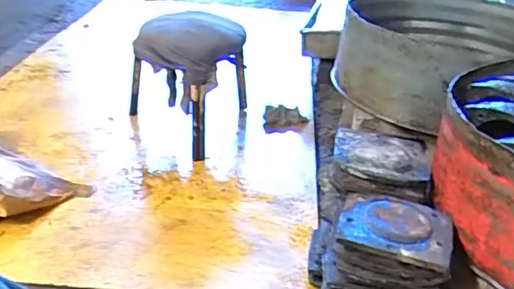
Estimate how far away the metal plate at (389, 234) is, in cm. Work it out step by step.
Opposite edges: (340, 214), (452, 245)
Actual size ≈ 16.9 cm
Size in pixels = √((452 - 340)² + (245 - 214)²) = 116 px
Focal length ≈ 530 px
Distance = focal length · actual size / size in pixels = 530 · 16.9 / 116 = 77.2 cm
